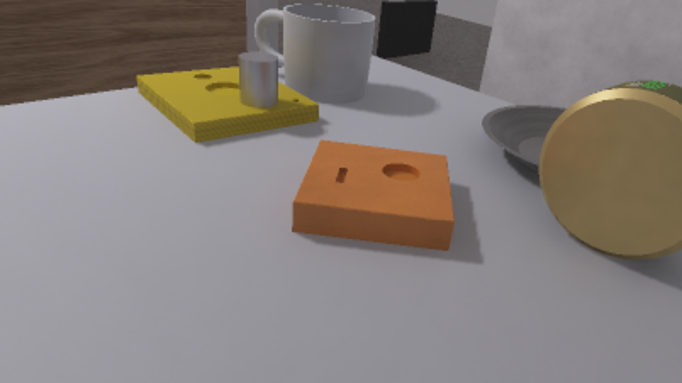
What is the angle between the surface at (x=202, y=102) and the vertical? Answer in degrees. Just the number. 89
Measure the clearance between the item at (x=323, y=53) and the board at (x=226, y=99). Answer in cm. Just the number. 1.2
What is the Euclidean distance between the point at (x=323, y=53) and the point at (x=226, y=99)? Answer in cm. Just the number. 8.5
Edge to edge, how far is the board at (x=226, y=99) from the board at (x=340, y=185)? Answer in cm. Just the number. 6.3
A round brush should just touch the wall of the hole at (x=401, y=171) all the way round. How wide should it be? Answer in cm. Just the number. 2.2
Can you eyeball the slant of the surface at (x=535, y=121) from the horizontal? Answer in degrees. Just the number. 31
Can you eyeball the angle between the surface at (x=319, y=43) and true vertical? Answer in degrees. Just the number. 1
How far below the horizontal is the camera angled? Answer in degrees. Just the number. 28
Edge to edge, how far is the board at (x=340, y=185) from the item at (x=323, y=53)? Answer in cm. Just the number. 11.6
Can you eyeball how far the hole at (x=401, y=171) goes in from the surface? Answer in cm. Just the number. 0.5
